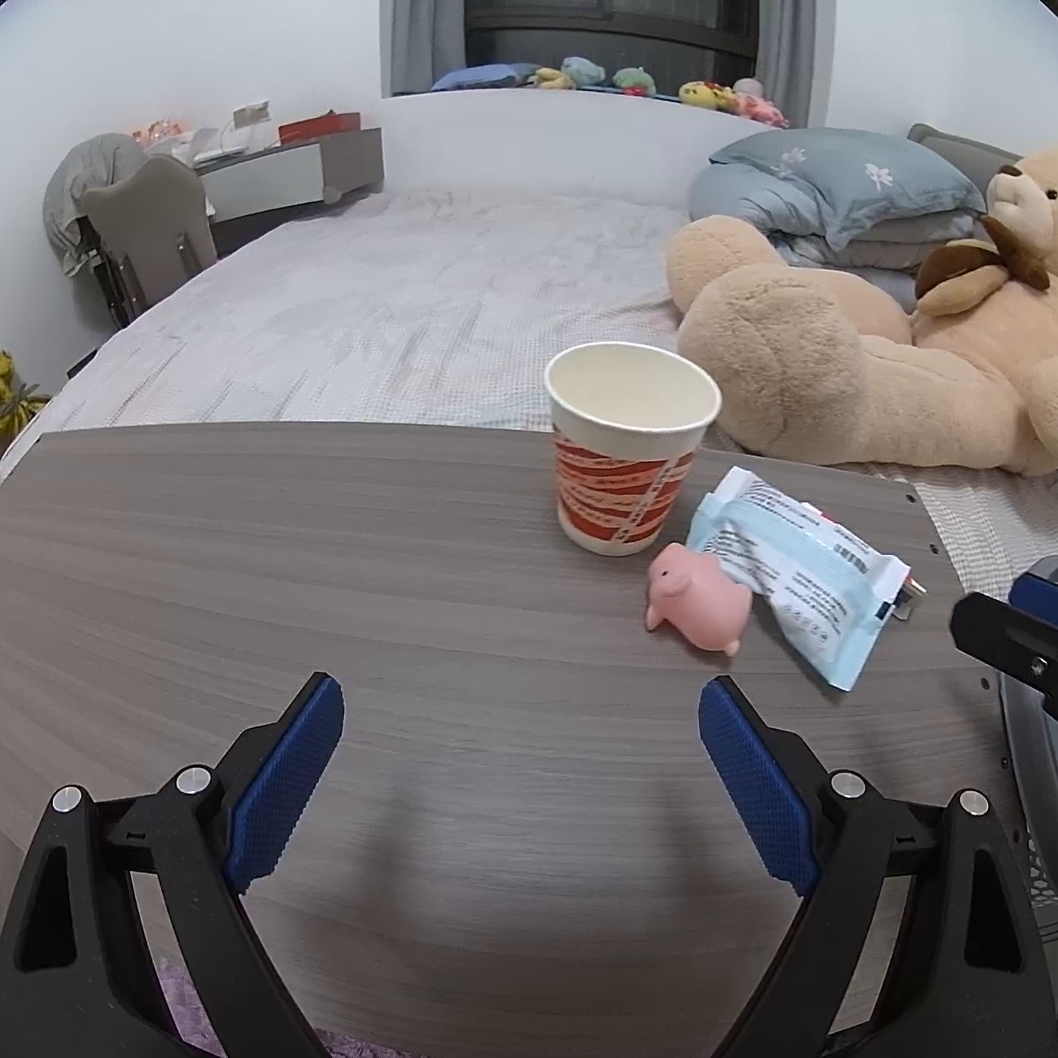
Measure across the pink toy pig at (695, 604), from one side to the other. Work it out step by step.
Real size ~ 3.5 cm
Edge pixels: (683, 639), (712, 556)
Size in the image = sqrt((712 - 683)**2 + (639 - 556)**2) = 88 px
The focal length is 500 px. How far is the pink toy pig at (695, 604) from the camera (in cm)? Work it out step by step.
Depth = focal length * real size / size in the image = 500 * 3.5 / 88 = 19.9 cm
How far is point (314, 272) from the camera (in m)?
0.79
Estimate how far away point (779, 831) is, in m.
0.07
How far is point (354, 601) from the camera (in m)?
0.21
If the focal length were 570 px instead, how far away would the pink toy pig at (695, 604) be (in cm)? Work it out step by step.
Depth = focal length * real size / size in the image = 570 * 3.5 / 88 = 22.7 cm
